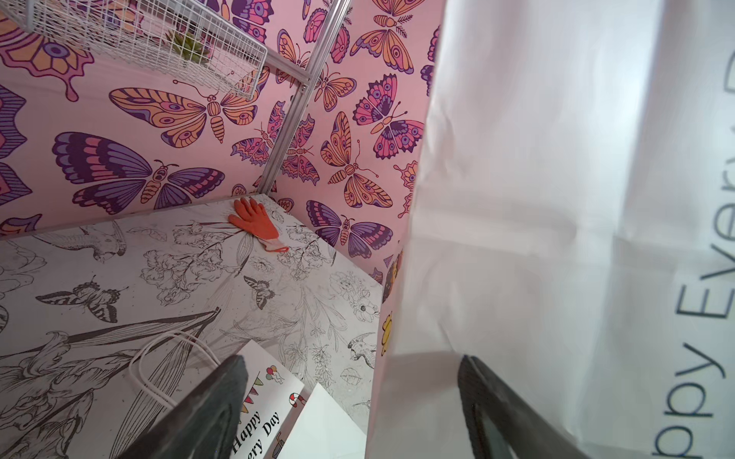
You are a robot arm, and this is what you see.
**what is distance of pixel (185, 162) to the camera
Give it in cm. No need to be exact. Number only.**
62

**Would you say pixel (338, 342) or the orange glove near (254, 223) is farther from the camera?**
orange glove near (254, 223)

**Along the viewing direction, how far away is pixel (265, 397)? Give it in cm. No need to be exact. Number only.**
40

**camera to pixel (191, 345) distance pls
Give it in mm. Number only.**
400

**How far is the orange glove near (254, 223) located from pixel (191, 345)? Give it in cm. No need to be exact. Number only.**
38

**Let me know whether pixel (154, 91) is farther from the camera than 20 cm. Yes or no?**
yes

